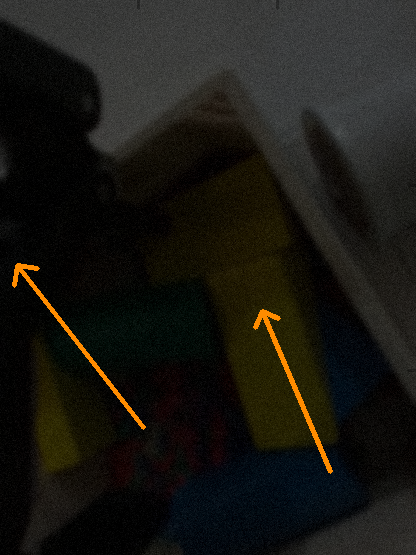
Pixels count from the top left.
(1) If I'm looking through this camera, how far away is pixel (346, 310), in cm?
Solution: 17.1
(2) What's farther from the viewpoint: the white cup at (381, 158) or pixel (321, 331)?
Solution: pixel (321, 331)
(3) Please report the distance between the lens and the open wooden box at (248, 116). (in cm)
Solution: 13.3
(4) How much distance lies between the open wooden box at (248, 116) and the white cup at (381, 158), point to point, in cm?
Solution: 3.9
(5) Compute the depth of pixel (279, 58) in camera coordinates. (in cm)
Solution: 19.0
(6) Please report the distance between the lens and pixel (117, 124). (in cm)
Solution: 21.0
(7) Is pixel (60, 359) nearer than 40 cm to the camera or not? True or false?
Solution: True.
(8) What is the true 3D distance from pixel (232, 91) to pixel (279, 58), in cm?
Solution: 7.1
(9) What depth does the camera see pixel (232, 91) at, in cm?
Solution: 13.1
